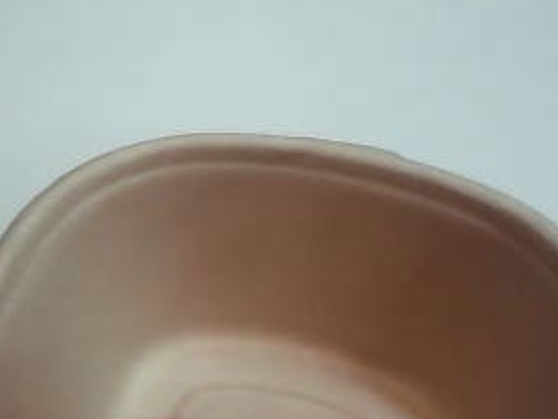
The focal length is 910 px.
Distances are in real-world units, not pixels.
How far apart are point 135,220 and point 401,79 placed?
0.117 meters

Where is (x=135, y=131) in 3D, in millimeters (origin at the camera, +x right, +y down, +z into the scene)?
(-41, -22, 259)

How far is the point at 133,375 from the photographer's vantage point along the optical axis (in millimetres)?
199

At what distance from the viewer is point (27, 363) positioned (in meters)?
0.169

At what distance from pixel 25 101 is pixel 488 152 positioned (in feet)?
0.438

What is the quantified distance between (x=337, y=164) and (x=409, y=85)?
9.7 centimetres

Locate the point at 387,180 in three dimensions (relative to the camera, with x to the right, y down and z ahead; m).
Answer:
(0.021, -0.006, 0.183)

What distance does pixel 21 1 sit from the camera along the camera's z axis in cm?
29.9

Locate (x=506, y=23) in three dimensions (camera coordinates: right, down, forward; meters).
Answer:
(0.071, -0.059, 0.294)

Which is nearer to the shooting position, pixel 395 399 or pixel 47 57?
pixel 395 399

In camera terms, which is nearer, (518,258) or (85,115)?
(518,258)

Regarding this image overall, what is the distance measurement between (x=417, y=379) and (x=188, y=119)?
10.6 cm

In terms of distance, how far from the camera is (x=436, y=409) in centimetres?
19.5

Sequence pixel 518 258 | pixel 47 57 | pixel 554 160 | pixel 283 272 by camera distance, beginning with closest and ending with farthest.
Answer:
1. pixel 518 258
2. pixel 283 272
3. pixel 554 160
4. pixel 47 57

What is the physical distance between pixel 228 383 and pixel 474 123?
0.110m

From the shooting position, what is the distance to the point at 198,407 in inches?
7.84

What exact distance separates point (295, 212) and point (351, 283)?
20mm

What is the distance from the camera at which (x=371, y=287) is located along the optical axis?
0.195 meters

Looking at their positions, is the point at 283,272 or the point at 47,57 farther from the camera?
the point at 47,57

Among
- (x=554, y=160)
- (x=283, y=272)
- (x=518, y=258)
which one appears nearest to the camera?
(x=518, y=258)

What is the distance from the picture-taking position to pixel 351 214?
18.8 cm

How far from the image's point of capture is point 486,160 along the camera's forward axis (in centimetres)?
25.4

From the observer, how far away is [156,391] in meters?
0.200
